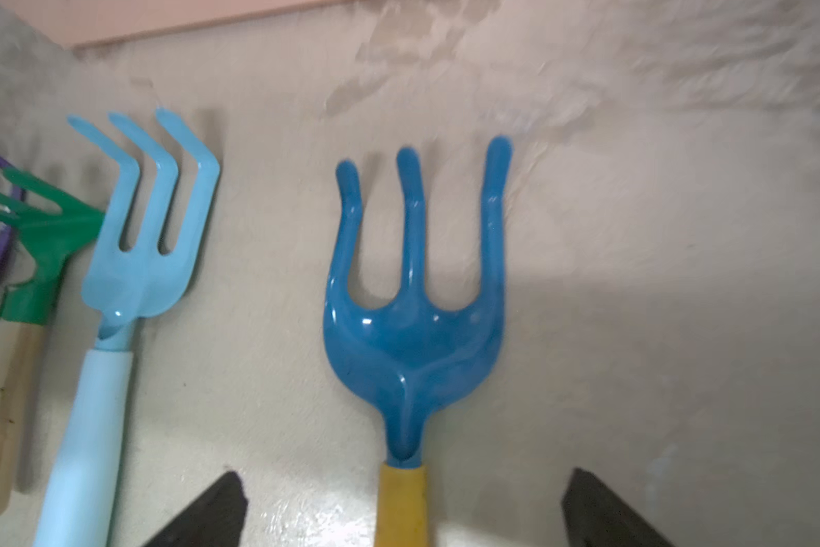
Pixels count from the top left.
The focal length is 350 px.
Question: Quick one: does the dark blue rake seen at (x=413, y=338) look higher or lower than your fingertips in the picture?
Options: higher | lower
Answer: higher

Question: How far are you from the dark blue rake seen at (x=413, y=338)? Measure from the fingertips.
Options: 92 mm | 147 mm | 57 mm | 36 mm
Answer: 57 mm

